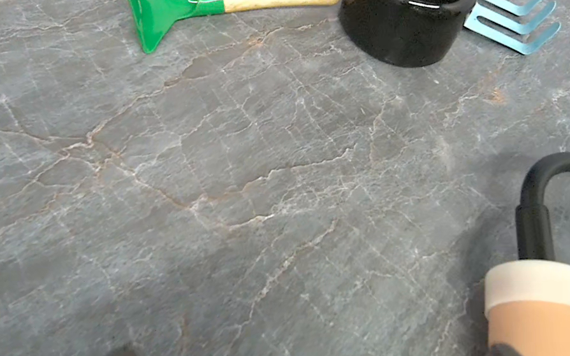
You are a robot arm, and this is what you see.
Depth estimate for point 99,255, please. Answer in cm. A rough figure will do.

It's 20 cm away.

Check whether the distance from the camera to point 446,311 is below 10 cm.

Nope.

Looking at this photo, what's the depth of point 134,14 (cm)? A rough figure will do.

Approximately 28 cm.

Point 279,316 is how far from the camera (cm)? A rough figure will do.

Its depth is about 20 cm.

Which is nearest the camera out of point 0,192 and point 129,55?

point 0,192

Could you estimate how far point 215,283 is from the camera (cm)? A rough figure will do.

Its depth is about 21 cm.

